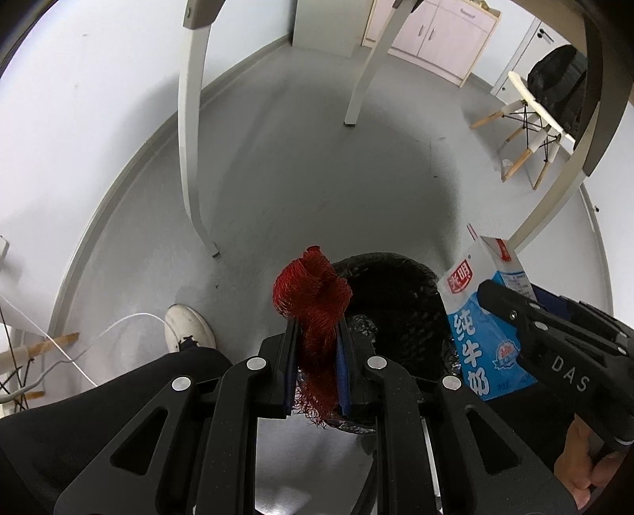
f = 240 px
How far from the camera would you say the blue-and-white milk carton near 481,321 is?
about 5.2 inches

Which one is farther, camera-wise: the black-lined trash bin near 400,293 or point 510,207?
point 510,207

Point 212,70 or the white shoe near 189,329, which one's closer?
the white shoe near 189,329

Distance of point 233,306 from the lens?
about 20.7 inches

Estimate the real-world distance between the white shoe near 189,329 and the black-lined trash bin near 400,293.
about 16.3 inches

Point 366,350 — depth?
about 3.5 inches

